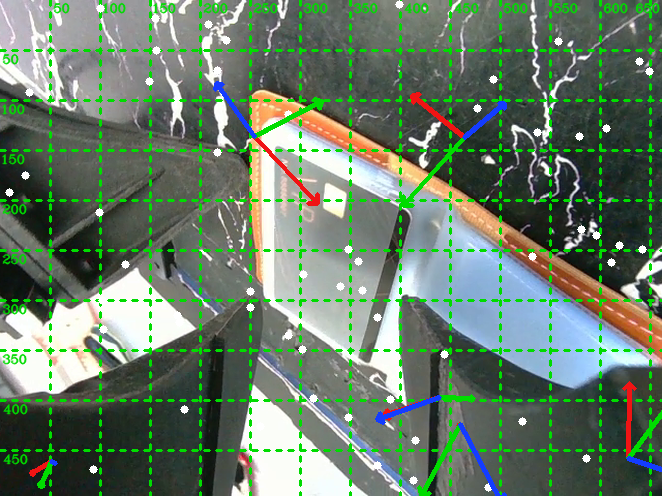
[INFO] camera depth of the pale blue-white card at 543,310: 117 mm
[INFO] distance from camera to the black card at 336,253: 164 mm
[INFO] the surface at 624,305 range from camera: 109 mm
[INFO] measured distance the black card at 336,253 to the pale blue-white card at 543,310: 73 mm
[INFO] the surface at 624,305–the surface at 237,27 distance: 151 mm
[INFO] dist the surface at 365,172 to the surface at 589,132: 62 mm
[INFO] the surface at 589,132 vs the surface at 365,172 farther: the surface at 365,172
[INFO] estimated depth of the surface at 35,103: 167 mm
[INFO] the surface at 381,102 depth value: 135 mm
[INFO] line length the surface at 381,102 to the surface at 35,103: 127 mm
